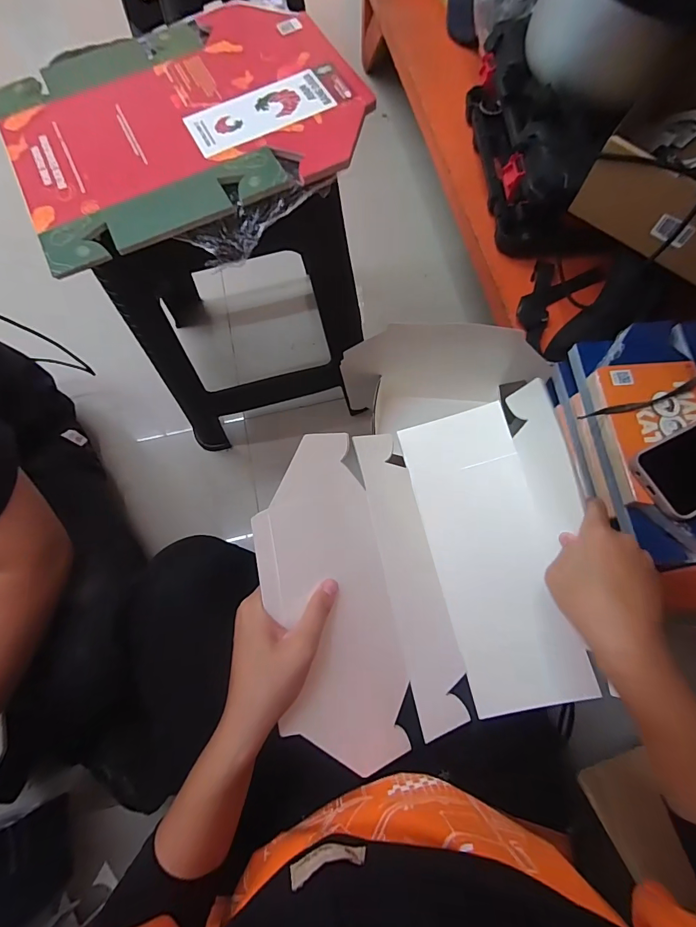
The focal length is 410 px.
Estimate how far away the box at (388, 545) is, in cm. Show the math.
Edges: (259, 590), (582, 512)
True size ~ 28.8 cm
Apparent size = sqrt((582 - 259)**2 + (590 - 512)**2) = 332 px
Depth = focal length * true size / apparent size = 410 * 28.8 / 332 = 35.6 cm
